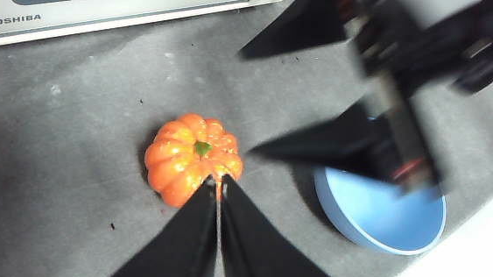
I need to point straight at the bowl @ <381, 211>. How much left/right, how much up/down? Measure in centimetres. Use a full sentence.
Aligning the claw with the bowl @ <381, 211> in the gripper's own frame takes 16.9cm to the right and 19.4cm down.
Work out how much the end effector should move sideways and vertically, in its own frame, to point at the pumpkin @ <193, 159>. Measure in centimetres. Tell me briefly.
The gripper should go 2.3cm to the left and 10.0cm down.
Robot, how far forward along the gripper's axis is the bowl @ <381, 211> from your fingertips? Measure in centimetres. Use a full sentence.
The bowl @ <381, 211> lies ahead of the gripper tips, along the gripper axis, by 24.4cm.
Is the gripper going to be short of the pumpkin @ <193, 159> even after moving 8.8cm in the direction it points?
yes
